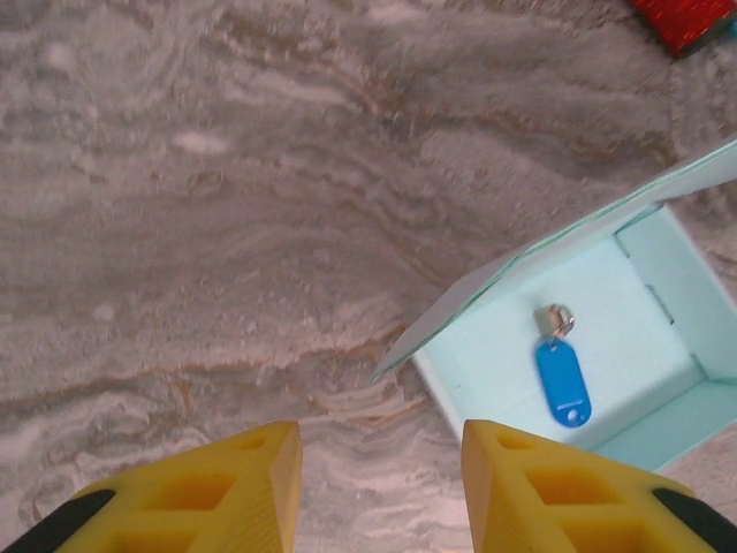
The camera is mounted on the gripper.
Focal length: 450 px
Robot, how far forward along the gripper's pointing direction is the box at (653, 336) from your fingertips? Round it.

15cm.

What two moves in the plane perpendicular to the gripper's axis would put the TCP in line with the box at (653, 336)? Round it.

Right: 16cm and down: 7cm.

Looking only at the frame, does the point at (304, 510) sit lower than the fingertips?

Yes.

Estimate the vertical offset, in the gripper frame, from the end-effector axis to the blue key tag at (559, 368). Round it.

Down: 8cm.

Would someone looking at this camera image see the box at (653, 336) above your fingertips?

Yes.

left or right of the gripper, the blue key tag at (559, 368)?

Right.

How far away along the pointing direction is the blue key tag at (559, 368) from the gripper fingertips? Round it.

13cm.

